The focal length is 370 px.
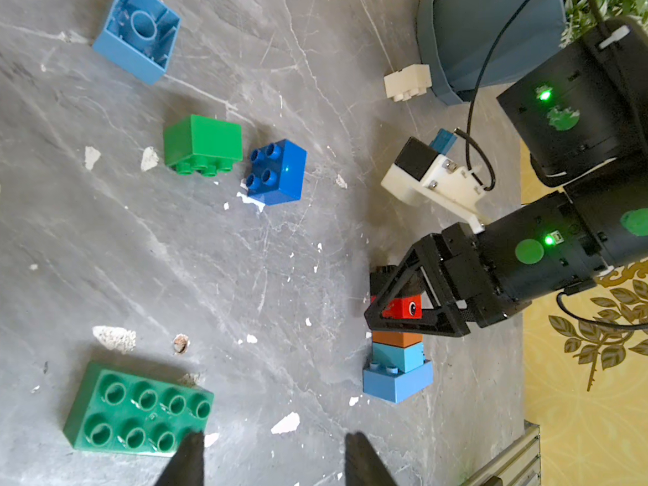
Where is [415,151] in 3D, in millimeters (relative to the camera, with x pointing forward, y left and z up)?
(294, -66, 65)

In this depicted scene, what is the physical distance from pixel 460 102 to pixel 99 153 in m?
0.41

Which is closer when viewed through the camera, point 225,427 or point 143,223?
point 143,223

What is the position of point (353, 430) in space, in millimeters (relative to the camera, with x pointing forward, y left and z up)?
(317, -22, -147)

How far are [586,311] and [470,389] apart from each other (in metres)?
0.32

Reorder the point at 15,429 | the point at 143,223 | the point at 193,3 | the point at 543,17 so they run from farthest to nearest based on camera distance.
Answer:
the point at 543,17 > the point at 193,3 > the point at 143,223 > the point at 15,429

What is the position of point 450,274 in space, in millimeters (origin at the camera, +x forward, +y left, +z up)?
(263, -82, -20)

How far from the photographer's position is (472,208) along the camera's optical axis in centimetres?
30.6

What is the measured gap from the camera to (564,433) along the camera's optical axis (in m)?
0.70

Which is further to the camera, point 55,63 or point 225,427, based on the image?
point 225,427

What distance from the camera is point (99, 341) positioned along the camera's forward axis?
166 mm

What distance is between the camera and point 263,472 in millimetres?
241

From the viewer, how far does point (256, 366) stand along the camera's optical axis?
0.24 metres

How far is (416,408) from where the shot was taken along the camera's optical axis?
15.67 inches

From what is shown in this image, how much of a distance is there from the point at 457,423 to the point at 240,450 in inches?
13.00

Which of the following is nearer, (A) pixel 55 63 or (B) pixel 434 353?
(A) pixel 55 63

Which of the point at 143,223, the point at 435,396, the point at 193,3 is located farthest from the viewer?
the point at 435,396

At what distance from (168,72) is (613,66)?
0.741ft

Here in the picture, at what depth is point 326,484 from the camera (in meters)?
0.29

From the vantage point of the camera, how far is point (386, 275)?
0.33 metres

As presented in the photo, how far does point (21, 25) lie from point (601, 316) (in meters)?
0.82

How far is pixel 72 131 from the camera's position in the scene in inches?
6.33

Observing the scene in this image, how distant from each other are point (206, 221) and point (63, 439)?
0.12m
